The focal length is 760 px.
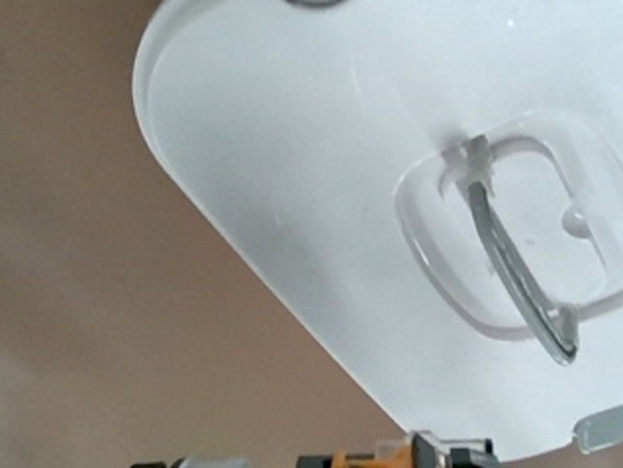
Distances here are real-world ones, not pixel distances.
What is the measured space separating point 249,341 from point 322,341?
0.24 meters

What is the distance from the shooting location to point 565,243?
1.087 feet

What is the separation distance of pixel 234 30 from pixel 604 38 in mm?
131

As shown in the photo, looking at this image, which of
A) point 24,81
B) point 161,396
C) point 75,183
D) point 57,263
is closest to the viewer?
point 24,81

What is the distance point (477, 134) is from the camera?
29.3 cm

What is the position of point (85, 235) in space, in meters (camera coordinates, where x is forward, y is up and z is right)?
(0.546, -0.001, -0.157)

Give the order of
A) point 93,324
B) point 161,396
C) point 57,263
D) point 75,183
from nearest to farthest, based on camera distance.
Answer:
point 75,183 < point 57,263 < point 93,324 < point 161,396

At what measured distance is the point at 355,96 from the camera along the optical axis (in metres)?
0.28

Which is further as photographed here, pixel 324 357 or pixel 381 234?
pixel 324 357

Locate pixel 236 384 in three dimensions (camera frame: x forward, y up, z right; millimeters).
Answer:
(645, -127, -62)

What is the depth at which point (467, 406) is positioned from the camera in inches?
16.16

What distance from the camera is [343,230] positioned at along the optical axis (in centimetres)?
32.9

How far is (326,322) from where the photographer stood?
0.37 metres

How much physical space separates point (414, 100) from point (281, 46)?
0.05m

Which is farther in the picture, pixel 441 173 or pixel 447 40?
pixel 441 173

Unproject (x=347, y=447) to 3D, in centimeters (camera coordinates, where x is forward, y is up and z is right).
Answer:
(69.5, -19.6, 3.4)

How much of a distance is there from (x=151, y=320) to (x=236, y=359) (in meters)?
0.07

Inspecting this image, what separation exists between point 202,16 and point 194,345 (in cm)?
38.9

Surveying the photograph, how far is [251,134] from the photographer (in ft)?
0.98

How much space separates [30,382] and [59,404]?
1.32 inches

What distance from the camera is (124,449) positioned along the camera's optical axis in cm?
71.7

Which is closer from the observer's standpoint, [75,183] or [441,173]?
[441,173]

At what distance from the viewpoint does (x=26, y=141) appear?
49.6 centimetres
